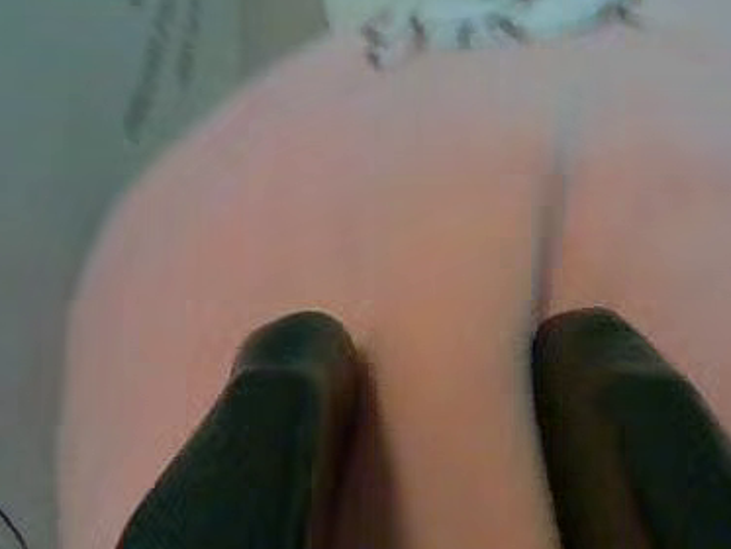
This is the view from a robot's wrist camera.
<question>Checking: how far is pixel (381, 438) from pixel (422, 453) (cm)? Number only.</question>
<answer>0.6</answer>
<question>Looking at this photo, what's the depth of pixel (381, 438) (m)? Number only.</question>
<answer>0.092</answer>
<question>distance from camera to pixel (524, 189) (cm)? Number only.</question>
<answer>11.6</answer>
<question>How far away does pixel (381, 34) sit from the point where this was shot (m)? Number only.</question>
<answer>0.181</answer>
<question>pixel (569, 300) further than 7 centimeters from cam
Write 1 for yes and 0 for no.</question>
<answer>1</answer>
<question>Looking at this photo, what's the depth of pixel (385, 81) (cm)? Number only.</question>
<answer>16.2</answer>
